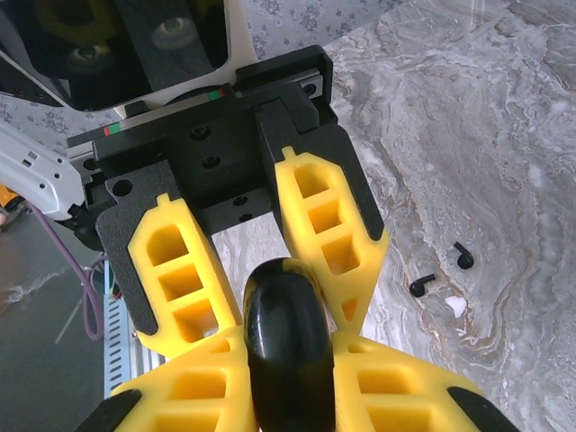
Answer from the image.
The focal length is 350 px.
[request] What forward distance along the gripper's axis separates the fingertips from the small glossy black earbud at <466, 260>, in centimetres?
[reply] Depth-wise, along the approach, the small glossy black earbud at <466, 260> lies in front of the fingers by 24.1 centimeters.
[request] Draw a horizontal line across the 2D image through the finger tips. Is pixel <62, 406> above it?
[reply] No.
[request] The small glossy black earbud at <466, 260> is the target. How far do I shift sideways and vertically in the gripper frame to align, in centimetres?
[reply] In the end effector's frame, pointing the fingers straight at the small glossy black earbud at <466, 260> calls for a shift of 18.6 centimeters to the right and 12.6 centimeters down.
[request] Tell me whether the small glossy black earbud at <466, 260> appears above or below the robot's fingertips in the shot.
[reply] The small glossy black earbud at <466, 260> appears above the robot's fingertips in the shot.
